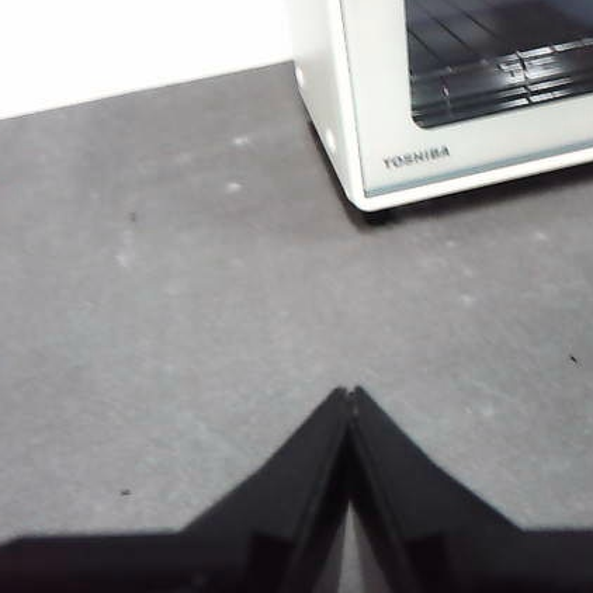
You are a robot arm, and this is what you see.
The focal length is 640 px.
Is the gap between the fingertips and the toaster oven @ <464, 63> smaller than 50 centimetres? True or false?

true

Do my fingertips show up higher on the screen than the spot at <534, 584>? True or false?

true

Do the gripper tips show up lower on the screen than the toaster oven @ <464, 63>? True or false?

true

